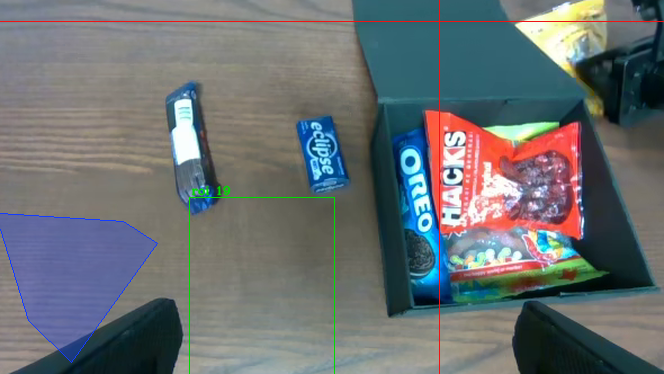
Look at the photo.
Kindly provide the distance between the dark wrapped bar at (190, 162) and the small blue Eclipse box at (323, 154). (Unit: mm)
about 129 mm

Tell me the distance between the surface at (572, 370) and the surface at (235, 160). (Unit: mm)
about 360 mm

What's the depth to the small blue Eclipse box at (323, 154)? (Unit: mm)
about 369 mm

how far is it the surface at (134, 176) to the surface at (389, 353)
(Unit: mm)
about 307 mm

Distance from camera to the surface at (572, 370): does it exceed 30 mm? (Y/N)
Y

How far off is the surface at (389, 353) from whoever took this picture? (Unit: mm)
about 321 mm

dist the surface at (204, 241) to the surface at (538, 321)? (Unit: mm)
about 324 mm

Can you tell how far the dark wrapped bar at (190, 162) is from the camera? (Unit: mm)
about 360 mm

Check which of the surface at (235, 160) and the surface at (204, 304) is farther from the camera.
the surface at (235, 160)

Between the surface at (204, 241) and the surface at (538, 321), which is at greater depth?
the surface at (204, 241)

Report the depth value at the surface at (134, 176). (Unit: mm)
about 382 mm

